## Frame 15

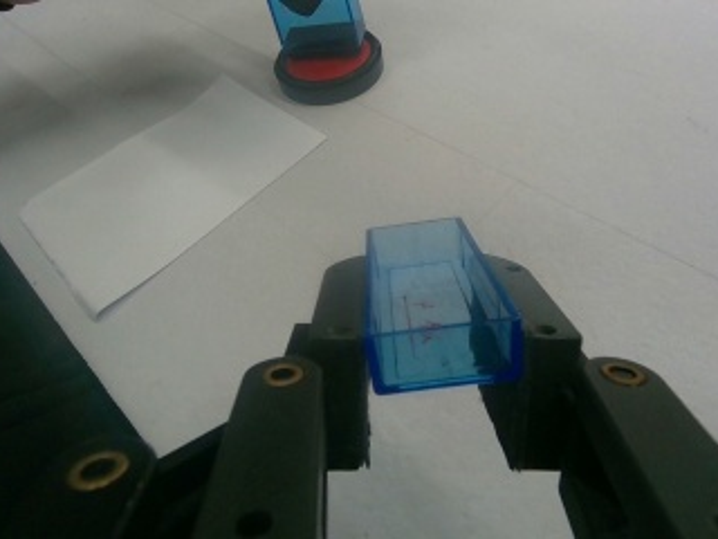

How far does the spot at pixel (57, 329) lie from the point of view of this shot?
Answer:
About 9.4 inches from the camera.
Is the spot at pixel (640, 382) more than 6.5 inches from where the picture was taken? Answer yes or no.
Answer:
No.
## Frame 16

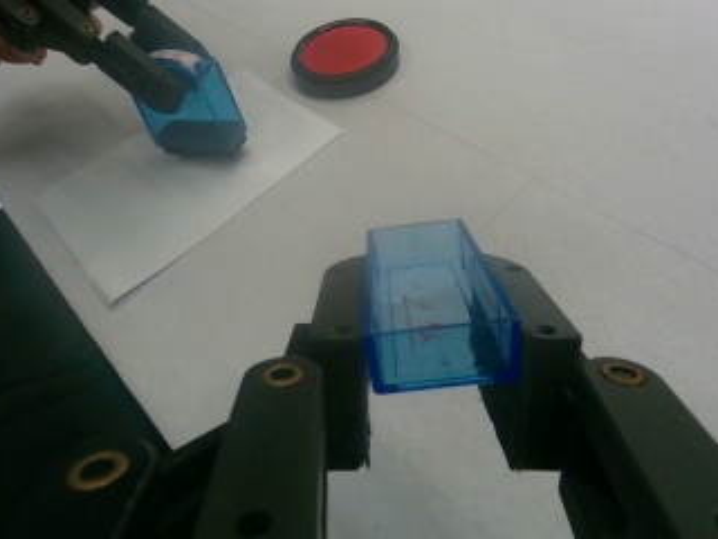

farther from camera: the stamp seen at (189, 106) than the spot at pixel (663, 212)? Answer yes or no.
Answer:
Yes.
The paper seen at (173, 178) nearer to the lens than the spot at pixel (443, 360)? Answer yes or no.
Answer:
No.
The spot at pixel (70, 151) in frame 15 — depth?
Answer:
Roughly 12.3 inches.
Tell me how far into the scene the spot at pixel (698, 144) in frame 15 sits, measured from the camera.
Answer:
Looks like 9.1 inches.
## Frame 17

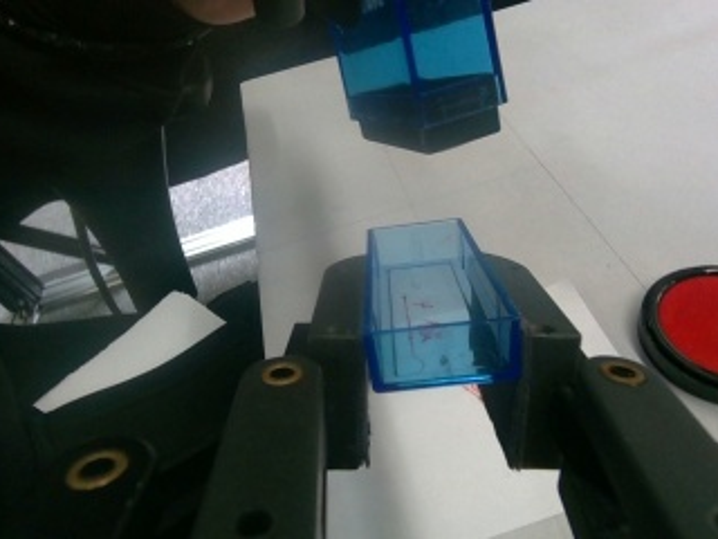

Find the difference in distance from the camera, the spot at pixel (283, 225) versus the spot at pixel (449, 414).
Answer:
About 4.5 inches.
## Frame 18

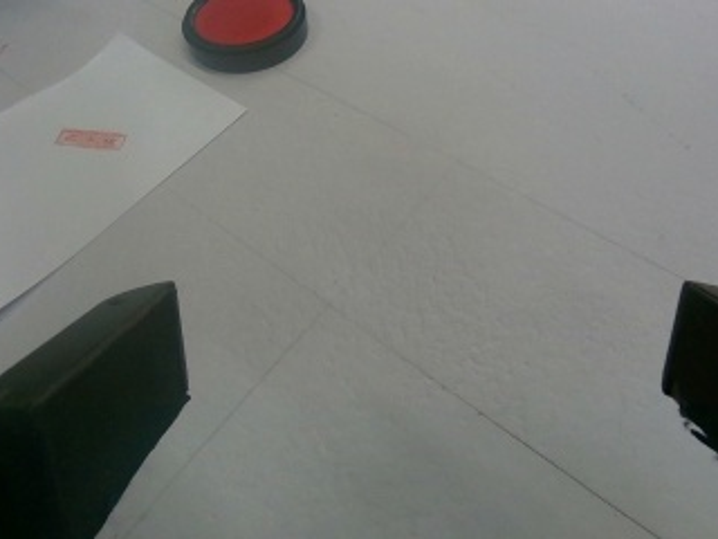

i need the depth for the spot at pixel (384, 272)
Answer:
The depth is 7.8 inches.
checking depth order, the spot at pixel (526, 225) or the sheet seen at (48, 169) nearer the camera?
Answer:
The nearer one is the spot at pixel (526, 225).
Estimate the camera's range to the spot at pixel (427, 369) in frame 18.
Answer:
It's roughly 6.9 inches from the lens.
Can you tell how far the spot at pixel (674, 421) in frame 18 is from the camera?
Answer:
Maybe 6.3 inches.
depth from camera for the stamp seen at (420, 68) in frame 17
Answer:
Estimated at 3.8 inches.
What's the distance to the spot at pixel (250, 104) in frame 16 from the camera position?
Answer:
12.2 inches or so.
